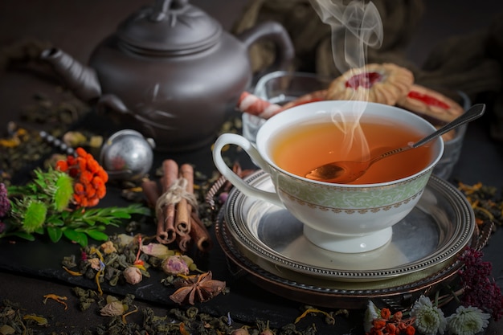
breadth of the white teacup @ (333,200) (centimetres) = 8.5
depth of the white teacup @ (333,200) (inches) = 23.4
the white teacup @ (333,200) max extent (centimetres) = 12.1
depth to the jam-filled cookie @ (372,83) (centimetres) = 79.9
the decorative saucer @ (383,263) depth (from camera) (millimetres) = 624
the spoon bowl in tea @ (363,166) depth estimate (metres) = 0.629
